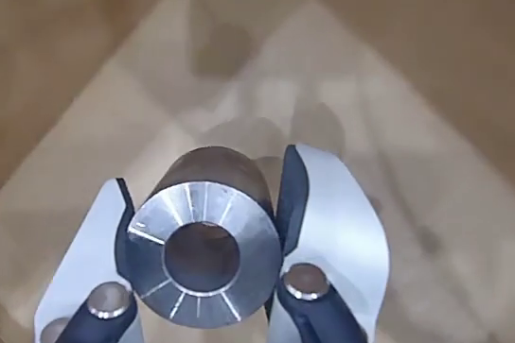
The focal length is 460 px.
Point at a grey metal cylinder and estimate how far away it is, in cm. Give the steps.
Location: (203, 257)
Opposite edges: (127, 255), (273, 224)
Size in the image = sqrt((273 - 127)^2 + (255 - 224)^2) = 149 px
Real size: about 3.3 cm
Depth = focal length * real size / size in the image = 460 * 3.3 / 149 = 10.2 cm
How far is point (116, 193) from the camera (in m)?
0.113
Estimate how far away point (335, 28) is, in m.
0.186
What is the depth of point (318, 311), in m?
0.081
